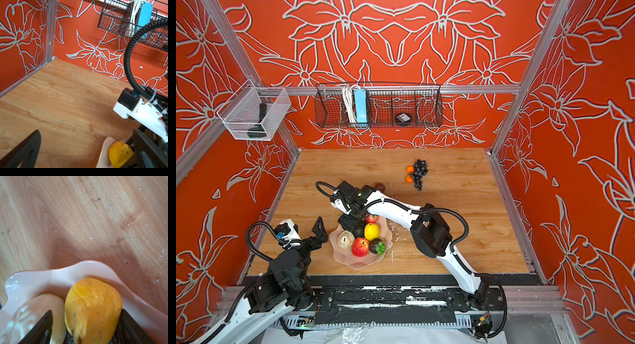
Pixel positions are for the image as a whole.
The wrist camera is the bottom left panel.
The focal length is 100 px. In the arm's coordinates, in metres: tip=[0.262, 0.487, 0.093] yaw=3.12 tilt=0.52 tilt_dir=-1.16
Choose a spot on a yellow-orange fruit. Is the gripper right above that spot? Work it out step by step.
Yellow-orange fruit: at (93, 307)
Where the gripper would land: (85, 314)
Error right in the picture ≈ 0.011 m
Error up in the picture ≈ 0.014 m
Picture right, in the arm's axes = (cos(yaw), sin(yaw)) = (cos(3.12), sin(3.12)) = (-1.000, 0.022)
Picture up, in the arm's axes = (-sin(yaw), cos(yaw)) = (-0.022, -1.000)
Move = error right × picture right + error up × picture up = 0.011 × (-1.000, 0.022) + 0.014 × (-0.022, -1.000) = (-0.011, -0.014) m
New position = tip + move = (0.262, 0.487) + (-0.011, -0.014) = (0.251, 0.473) m
Distance to move = √((-0.011)² + (-0.014)²) = 0.018 m
Lined up (within 0.02 m)? 0.018 < 0.02, so yes
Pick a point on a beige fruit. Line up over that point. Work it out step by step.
Beige fruit: at (35, 314)
Where the gripper would land: (85, 314)
Error right in the picture ≈ -0.051 m
Error up in the picture ≈ -0.003 m
Picture right, in the arm's axes = (cos(yaw), sin(yaw)) = (cos(3.12), sin(3.12)) = (-1.000, 0.022)
Picture up, in the arm's axes = (-sin(yaw), cos(yaw)) = (-0.022, -1.000)
Move = error right × picture right + error up × picture up = -0.051 × (-1.000, 0.022) + (-0.003) × (-0.022, -1.000) = (0.051, 0.002) m
New position = tip + move = (0.262, 0.487) + (0.051, 0.002) = (0.313, 0.489) m
Distance to move = √(0.051² + 0.002²) = 0.051 m
Lined up before the move (within 0.02 m)? 0.051 ≥ 0.02, so no
